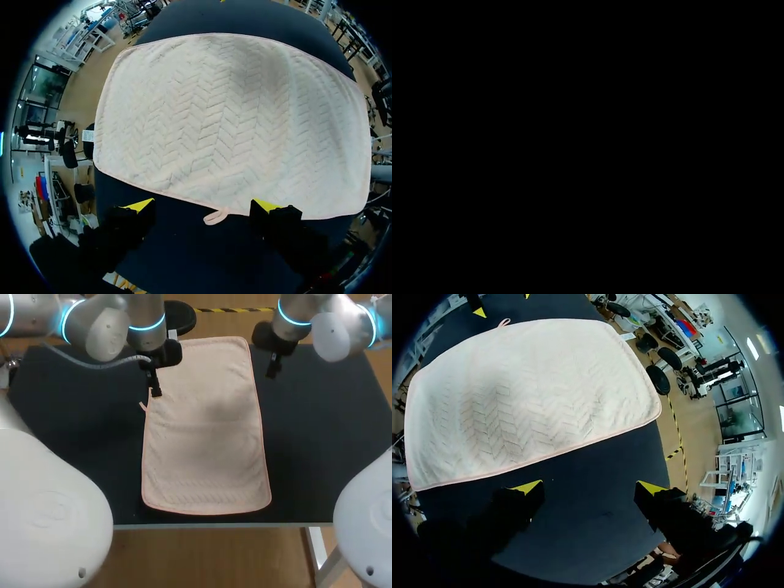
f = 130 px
### Distance of the towel located at (233, 117) relative to the point at (166, 153)?
(A) 18.0cm
(B) 27.5cm
(C) 11.8cm
C

### Which one is farther, camera-wise: the point at (166, 153) or the point at (266, 158)?
(A) the point at (166, 153)
(B) the point at (266, 158)
A

### From where this photo was taken, how far away is the point at (236, 42)?
(A) 18.2cm
(B) 26.8cm
(C) 12.3cm
(D) 39.4cm
A

### Which is nearer to us in this shot, the point at (113, 168) or the point at (197, 126)?
(A) the point at (197, 126)
(B) the point at (113, 168)
A

### How far off is the point at (228, 186) from the point at (266, 158)?
(A) 22.4cm
(B) 6.9cm
(C) 15.2cm
(D) 10.3cm
B

### i need the depth for the towel located at (233, 117)
(A) 91.4cm
(B) 53.6cm
(C) 18.4cm
(D) 31.4cm
C

